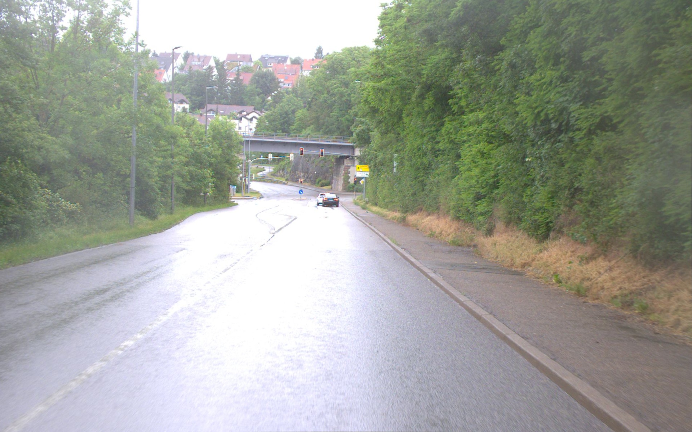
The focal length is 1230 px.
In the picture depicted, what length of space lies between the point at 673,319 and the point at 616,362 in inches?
168

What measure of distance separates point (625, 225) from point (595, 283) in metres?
1.63

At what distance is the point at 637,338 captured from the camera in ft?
44.3

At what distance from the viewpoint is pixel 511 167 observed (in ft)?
115

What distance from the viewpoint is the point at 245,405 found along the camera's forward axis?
29.3 feet

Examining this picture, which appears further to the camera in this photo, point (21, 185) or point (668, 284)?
point (21, 185)

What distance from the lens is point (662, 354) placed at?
12020mm

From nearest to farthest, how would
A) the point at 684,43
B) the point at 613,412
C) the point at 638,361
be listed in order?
1. the point at 613,412
2. the point at 638,361
3. the point at 684,43

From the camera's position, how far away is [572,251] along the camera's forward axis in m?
25.0

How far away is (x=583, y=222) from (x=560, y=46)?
3.93m

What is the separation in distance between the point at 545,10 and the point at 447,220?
24.2 m

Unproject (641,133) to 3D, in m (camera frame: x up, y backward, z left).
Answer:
(1.30, -20.58, -4.97)

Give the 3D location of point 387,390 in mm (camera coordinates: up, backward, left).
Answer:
(-1399, -9735, -347)

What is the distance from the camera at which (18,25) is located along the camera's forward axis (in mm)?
25538

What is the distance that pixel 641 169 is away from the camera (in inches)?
703

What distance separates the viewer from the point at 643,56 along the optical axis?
64.6 ft

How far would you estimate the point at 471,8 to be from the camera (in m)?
29.2

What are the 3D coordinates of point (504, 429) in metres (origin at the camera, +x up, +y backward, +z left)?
(-1.44, -8.21, -1.07)

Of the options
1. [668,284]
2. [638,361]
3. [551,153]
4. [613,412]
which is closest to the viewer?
[613,412]

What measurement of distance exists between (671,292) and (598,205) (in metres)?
6.43

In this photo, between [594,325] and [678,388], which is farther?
[594,325]

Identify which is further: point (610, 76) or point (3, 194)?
point (3, 194)

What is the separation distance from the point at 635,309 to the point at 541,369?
22.2ft
